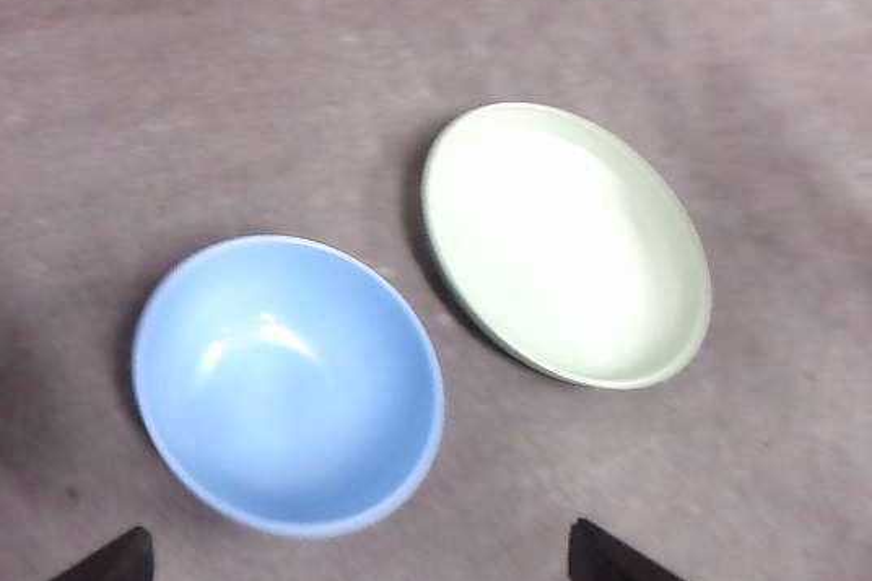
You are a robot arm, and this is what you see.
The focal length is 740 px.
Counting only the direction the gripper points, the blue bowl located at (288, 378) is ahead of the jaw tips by 24 centimetres.
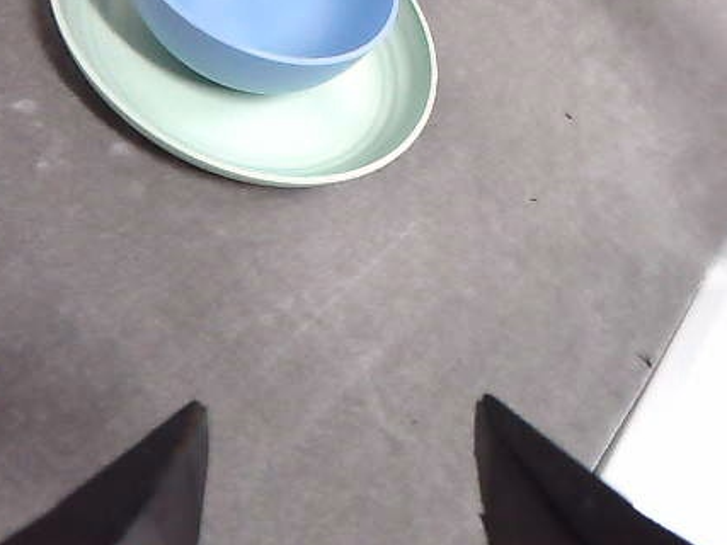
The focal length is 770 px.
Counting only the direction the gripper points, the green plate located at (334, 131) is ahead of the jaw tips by 29 centimetres.
